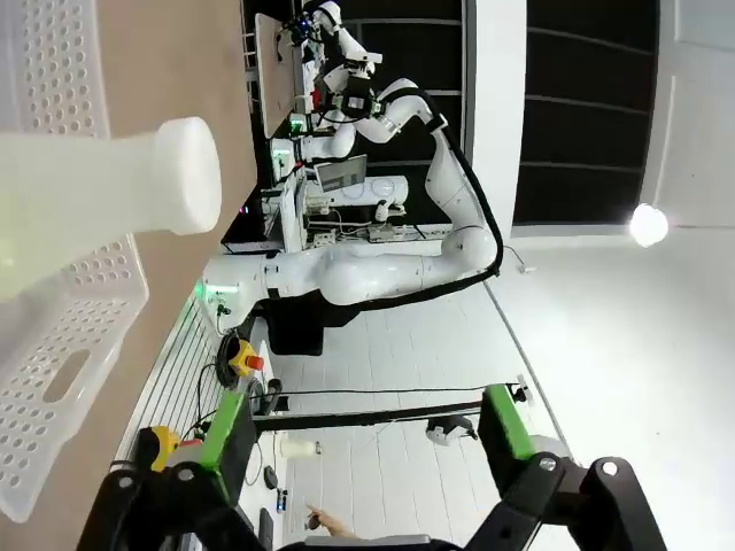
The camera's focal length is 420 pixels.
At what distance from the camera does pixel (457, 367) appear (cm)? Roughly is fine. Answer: around 336 cm
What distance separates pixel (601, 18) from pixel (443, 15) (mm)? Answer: around 2049 mm
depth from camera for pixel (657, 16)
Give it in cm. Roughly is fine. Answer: around 368 cm
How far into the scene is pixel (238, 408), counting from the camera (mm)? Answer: around 125 mm
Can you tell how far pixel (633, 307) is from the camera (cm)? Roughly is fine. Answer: around 386 cm
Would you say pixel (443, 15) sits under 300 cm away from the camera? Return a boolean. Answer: false
